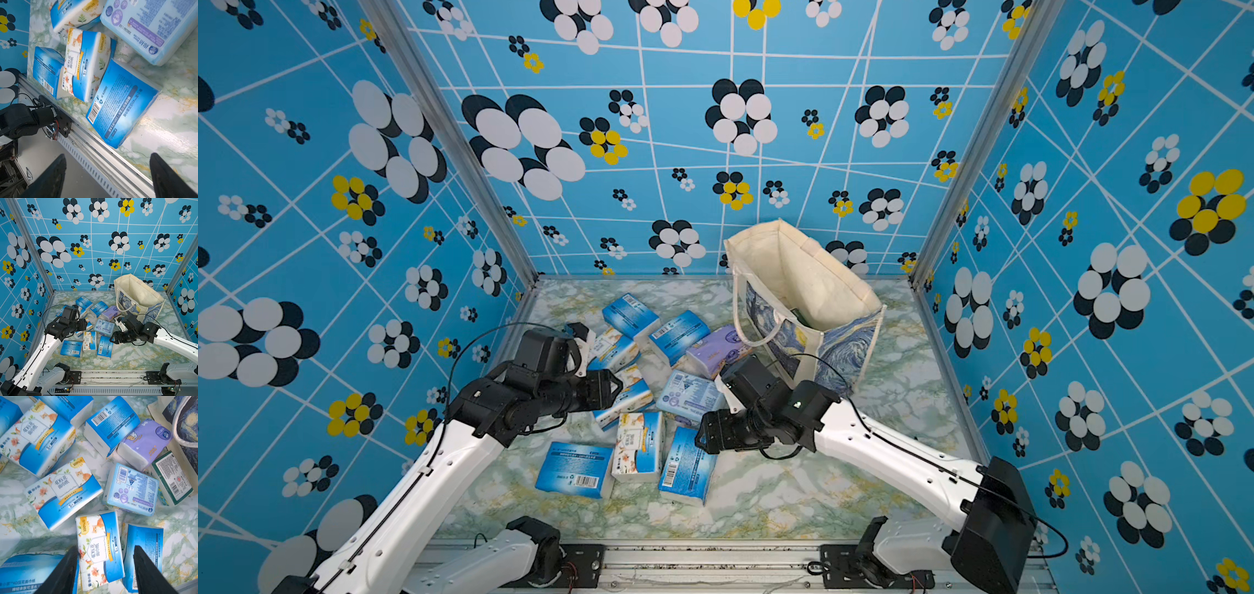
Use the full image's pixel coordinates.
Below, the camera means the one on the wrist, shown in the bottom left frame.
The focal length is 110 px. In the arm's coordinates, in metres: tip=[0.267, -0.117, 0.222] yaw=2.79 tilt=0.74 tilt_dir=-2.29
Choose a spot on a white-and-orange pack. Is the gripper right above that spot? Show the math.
White-and-orange pack: at (99, 536)
Spot straight below the gripper: (82, 530)
Offset right in the picture ≈ 0.037 m
Offset up in the picture ≈ -0.014 m
Picture right, in the arm's axes = (cos(yaw), sin(yaw)) = (cos(2.79), sin(2.79)) = (-0.939, 0.344)
Picture up, in the arm's axes = (-sin(yaw), cos(yaw)) = (-0.344, -0.939)
Move = offset right · picture right + offset up · picture up = 0.037 · (-0.939, 0.344) + (-0.014) · (-0.344, -0.939) = (-0.030, 0.026) m
New position = tip + move = (0.267, -0.117) + (-0.030, 0.026) = (0.237, -0.091) m
Length of the move = √((-0.030)² + 0.026²) = 0.040 m
Lined up (within 0.02 m)? 0.040 ≥ 0.02, so no
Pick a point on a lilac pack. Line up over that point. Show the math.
Lilac pack: at (143, 440)
Spot straight below the gripper: (82, 530)
Offset right in the picture ≈ 0.157 m
Offset up in the picture ≈ 0.214 m
Picture right, in the arm's axes = (cos(yaw), sin(yaw)) = (cos(2.79), sin(2.79)) = (-0.939, 0.344)
Picture up, in the arm's axes = (-sin(yaw), cos(yaw)) = (-0.344, -0.939)
Move = offset right · picture right + offset up · picture up = 0.157 · (-0.939, 0.344) + 0.214 · (-0.344, -0.939) = (-0.221, -0.147) m
New position = tip + move = (0.267, -0.117) + (-0.221, -0.147) = (0.046, -0.264) m
Length of the move = √((-0.221)² + (-0.147)²) = 0.265 m
Already lined up (within 0.02 m)? 0.265 ≥ 0.02, so no
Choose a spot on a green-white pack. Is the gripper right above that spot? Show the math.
Green-white pack: at (175, 478)
Spot straight below the gripper: (82, 530)
Offset right in the picture ≈ 0.270 m
Offset up in the picture ≈ 0.128 m
Picture right, in the arm's axes = (cos(yaw), sin(yaw)) = (cos(2.79), sin(2.79)) = (-0.939, 0.344)
Picture up, in the arm's axes = (-sin(yaw), cos(yaw)) = (-0.344, -0.939)
Move = offset right · picture right + offset up · picture up = 0.270 · (-0.939, 0.344) + 0.128 · (-0.344, -0.939) = (-0.298, -0.027) m
New position = tip + move = (0.267, -0.117) + (-0.298, -0.027) = (-0.031, -0.144) m
Length of the move = √((-0.298)² + (-0.027)²) = 0.299 m
Lined up (within 0.02 m)? 0.299 ≥ 0.02, so no
